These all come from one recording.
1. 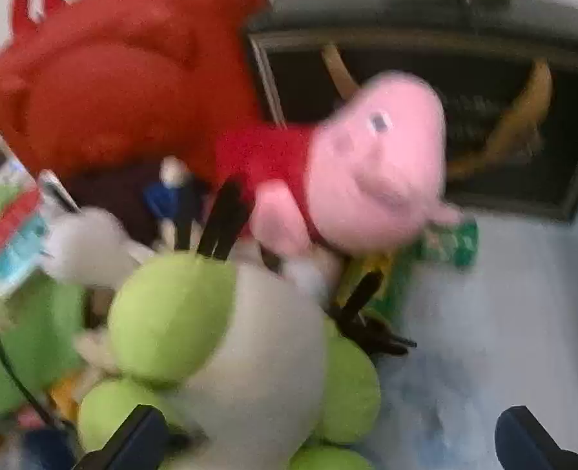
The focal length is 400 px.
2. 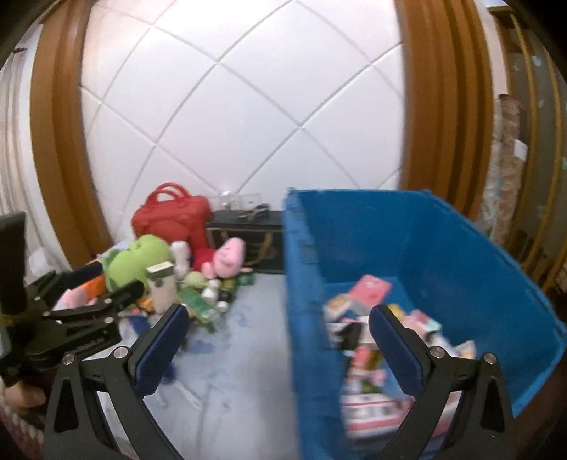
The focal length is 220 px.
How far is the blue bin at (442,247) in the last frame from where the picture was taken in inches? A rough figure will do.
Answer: 17 in
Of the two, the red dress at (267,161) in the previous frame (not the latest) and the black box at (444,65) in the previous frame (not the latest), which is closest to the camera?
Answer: the black box
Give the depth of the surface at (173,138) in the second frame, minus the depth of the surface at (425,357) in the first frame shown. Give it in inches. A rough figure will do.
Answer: 19 in
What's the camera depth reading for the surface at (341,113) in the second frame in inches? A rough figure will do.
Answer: 28 in
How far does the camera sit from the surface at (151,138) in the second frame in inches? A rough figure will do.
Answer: 29 in
